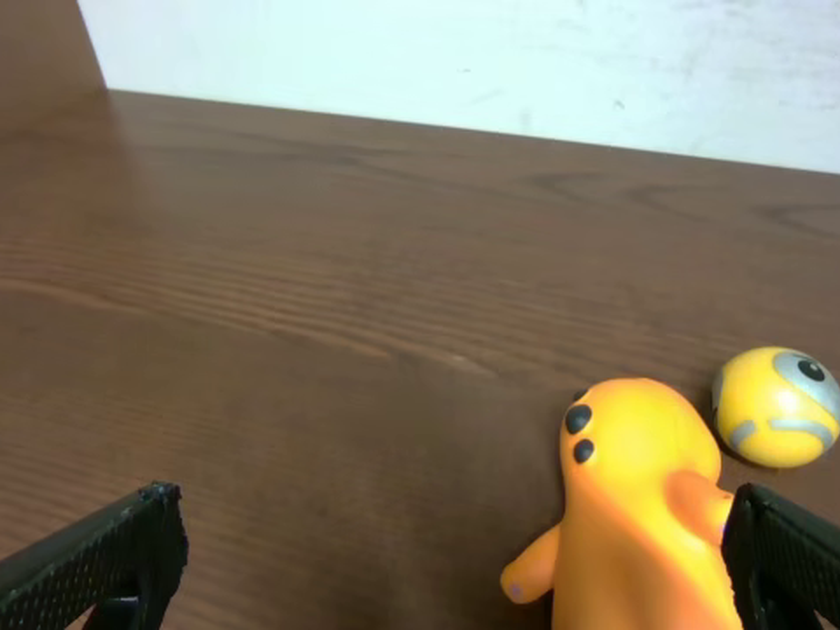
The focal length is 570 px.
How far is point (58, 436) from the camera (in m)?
0.286
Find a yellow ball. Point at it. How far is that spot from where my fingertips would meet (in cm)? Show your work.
Where the fingertips would meet: pixel (441, 517), depth ≈ 9.5 cm
Yellow ball: pixel (776, 392), depth ≈ 25.4 cm
Forward = object depth − fingertip depth = 25.4 − 9.5 = 15.9 cm
Right of the fingertips ≈ 14.9 cm
Down from the fingertips ≈ 0.1 cm
Straight-line distance = √(forward² + right² + down²) = √(15.9² + 14.9² + 0.1²) = 21.8 cm
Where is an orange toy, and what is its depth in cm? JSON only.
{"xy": [627, 559], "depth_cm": 18.8}
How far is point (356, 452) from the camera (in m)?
0.285
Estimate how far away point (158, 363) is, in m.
0.328
